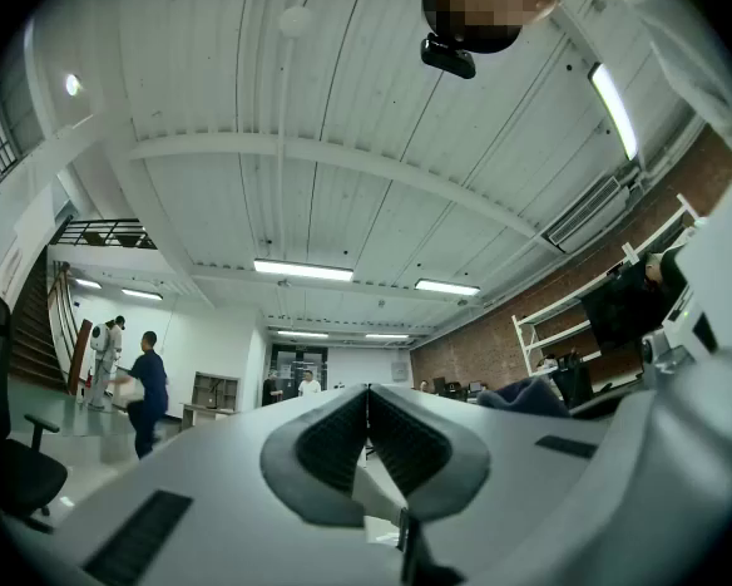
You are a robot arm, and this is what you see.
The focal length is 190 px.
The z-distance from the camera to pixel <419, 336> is 5472 millimeters.
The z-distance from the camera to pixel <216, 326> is 3171 millimeters.
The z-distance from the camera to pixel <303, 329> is 4597 millimeters.
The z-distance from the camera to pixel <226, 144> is 1026 millimeters.
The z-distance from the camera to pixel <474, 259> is 2765 millimeters.
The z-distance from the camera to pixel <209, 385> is 2608 millimeters.
